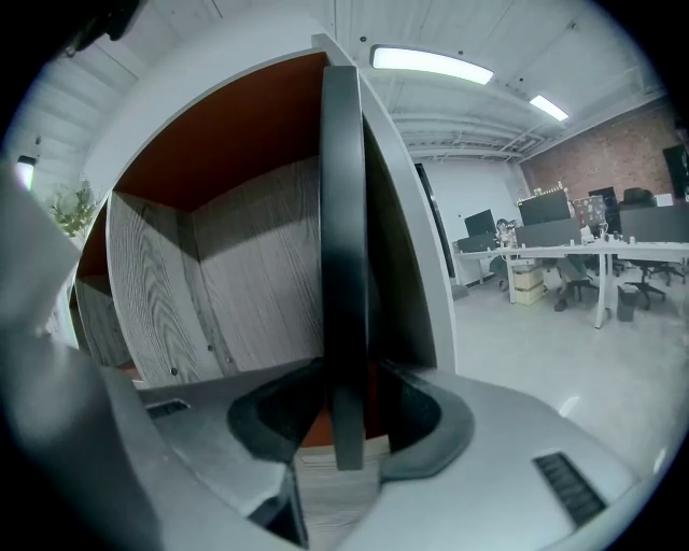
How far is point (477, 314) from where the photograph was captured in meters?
1.84

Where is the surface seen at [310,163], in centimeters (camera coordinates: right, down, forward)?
(-4.7, -14.9, 18.7)

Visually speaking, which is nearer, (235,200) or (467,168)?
(235,200)

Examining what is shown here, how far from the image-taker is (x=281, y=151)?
0.518ft

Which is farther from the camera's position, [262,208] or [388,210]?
[262,208]

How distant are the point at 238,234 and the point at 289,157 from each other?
120mm

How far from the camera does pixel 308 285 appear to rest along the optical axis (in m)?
0.20

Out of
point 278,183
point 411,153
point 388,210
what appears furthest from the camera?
point 411,153

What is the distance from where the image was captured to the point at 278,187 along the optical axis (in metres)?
0.19

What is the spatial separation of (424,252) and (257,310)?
0.683ft

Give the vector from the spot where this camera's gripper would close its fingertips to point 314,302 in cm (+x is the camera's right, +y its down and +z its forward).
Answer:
(-3.2, -1.9, 9.2)

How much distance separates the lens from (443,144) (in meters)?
2.27

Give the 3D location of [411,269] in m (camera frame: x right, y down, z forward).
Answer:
(0.033, -0.003, 0.079)

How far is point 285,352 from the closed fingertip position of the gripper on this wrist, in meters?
0.13

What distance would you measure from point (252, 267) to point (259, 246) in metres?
0.03

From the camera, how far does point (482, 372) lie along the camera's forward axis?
1.04m

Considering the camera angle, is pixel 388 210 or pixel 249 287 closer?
pixel 388 210

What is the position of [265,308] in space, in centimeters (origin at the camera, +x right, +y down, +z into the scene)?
(-10.6, 4.2, 19.9)

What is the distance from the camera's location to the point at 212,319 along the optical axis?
0.19 metres

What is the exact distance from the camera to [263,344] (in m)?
0.20

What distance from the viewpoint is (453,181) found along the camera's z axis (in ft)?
8.47

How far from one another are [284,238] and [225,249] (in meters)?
0.09

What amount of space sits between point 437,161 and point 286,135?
3727 millimetres

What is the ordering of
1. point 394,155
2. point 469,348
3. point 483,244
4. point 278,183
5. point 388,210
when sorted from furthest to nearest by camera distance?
point 483,244 > point 469,348 > point 278,183 > point 388,210 > point 394,155

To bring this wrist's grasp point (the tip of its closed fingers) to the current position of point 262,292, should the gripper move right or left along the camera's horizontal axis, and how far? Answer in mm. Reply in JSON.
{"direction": "left", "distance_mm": 102}

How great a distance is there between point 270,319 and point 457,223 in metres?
3.42

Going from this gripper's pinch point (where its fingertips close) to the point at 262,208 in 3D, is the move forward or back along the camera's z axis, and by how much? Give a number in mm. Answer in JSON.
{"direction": "forward", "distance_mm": 84}
